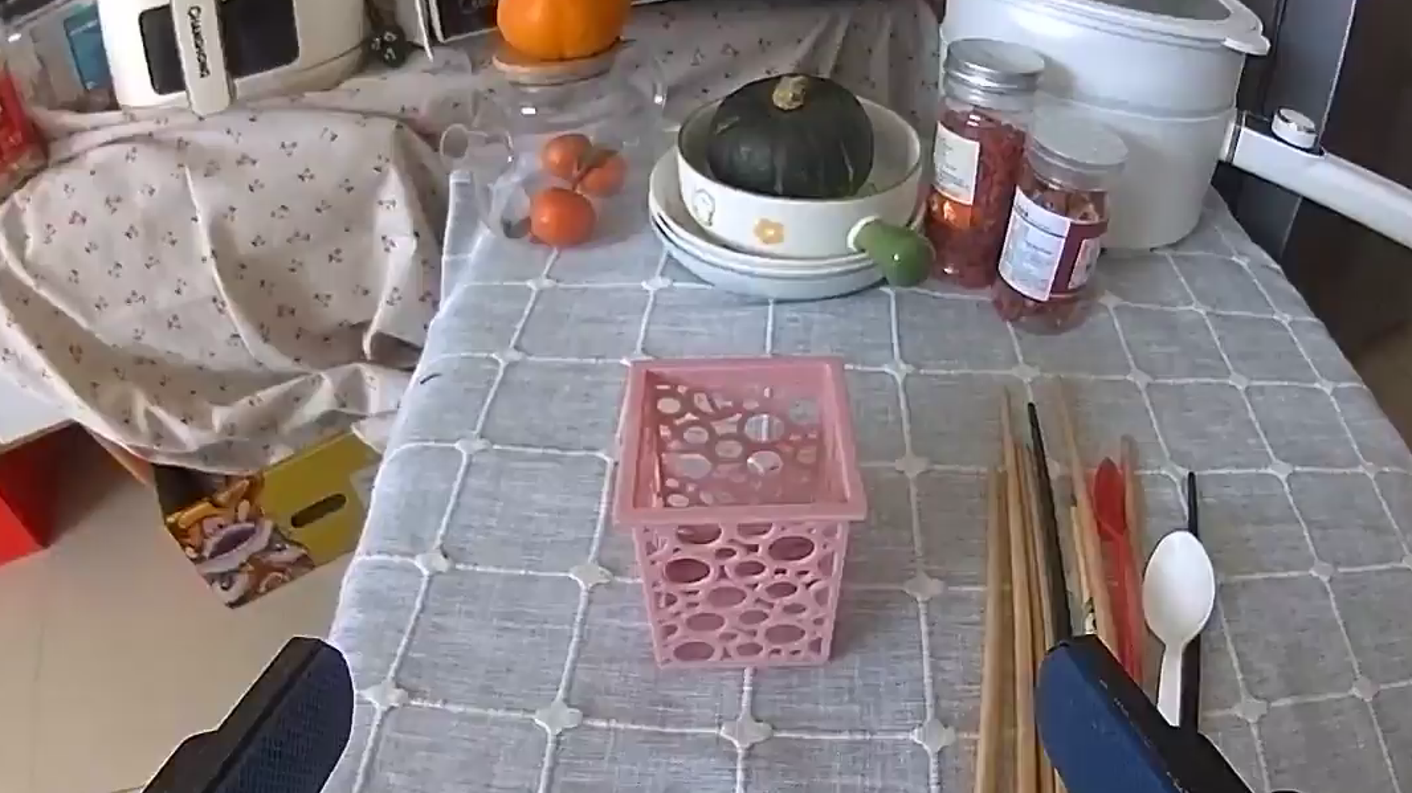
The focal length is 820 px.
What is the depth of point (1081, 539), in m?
0.348
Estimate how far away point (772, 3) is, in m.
0.664
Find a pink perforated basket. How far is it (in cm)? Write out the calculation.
Location: (737, 475)
Opposite edges: (735, 358), (745, 665)
Apparent size = sqrt((745 - 735)^2 + (665 - 358)^2) = 307 px
Real size: about 12.0 cm
Distance from the camera = focal length * real size / apparent size = 820 * 12.0 / 307 = 32.1 cm
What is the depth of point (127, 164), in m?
0.490
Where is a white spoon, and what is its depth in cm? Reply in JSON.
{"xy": [1178, 577], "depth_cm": 31.3}
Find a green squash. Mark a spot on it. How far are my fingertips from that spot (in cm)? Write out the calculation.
Where the fingertips would meet: at (701, 622), depth: about 13.1 cm
Green squash: at (795, 135), depth: about 44.2 cm
Ahead = object depth - fingertip depth = 44.2 - 13.1 = 31.1 cm
Right of the fingertips: about 5.3 cm
Down from the fingertips: about -19.1 cm
Distance = sqrt(ahead^2 + right^2 + down^2) = sqrt(31.1^2 + 5.3^2 + (-19.1)^2) = 36.9 cm
